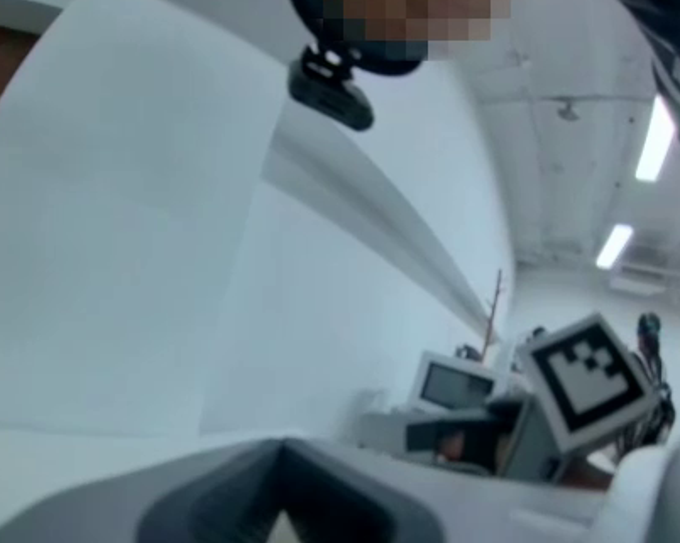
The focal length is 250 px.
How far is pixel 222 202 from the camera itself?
0.357m

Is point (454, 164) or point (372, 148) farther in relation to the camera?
point (454, 164)

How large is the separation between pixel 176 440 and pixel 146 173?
417mm

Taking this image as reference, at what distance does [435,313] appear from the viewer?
1612 mm

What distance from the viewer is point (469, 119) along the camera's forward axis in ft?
5.348

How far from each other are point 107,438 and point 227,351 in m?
0.335

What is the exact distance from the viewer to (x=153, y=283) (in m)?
0.283

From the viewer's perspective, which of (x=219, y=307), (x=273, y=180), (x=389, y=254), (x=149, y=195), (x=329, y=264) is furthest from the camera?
(x=389, y=254)

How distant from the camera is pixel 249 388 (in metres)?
0.596

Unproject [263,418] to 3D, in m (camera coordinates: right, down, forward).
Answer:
(-0.210, 0.426, 0.633)

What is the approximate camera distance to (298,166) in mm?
686

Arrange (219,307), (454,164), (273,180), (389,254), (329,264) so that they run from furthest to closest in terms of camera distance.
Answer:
(454,164) → (389,254) → (329,264) → (273,180) → (219,307)

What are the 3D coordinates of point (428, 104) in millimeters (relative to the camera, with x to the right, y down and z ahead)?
(407, -728, 1052)

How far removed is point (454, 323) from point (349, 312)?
142.7cm

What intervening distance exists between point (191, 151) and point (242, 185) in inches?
3.70

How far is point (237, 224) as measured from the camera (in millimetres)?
379

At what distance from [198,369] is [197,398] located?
0.052 meters

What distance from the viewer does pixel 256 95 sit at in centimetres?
39.0

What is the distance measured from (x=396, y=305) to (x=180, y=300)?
0.996m

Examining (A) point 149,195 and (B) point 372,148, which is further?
(B) point 372,148

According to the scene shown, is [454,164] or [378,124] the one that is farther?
[454,164]

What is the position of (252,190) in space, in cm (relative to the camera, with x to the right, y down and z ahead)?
(-13.7, -13.6, 39.7)

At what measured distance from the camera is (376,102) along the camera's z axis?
724mm
